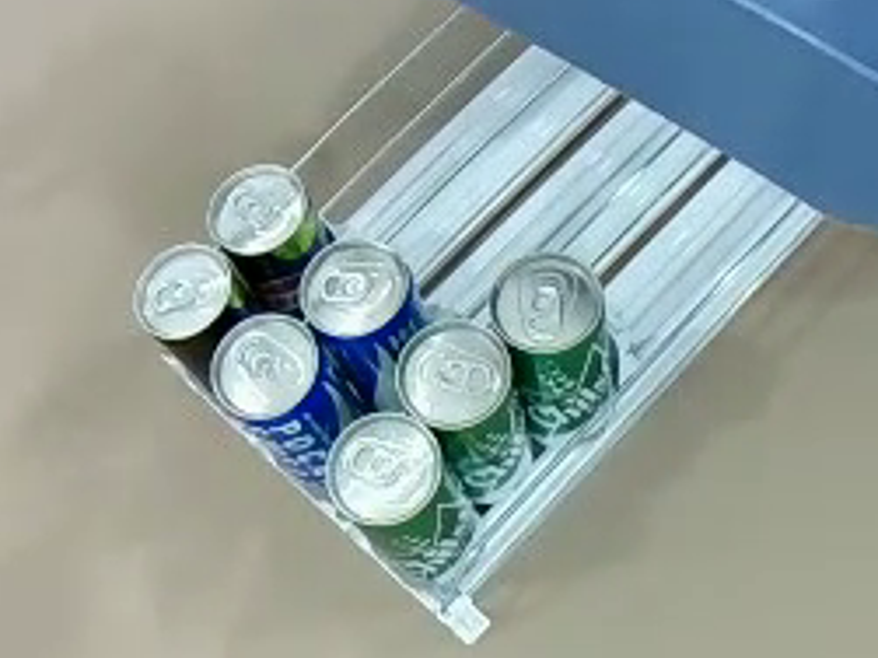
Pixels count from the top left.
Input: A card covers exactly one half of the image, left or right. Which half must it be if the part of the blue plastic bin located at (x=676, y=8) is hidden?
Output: right
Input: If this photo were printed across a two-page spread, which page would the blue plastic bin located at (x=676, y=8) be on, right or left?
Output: right
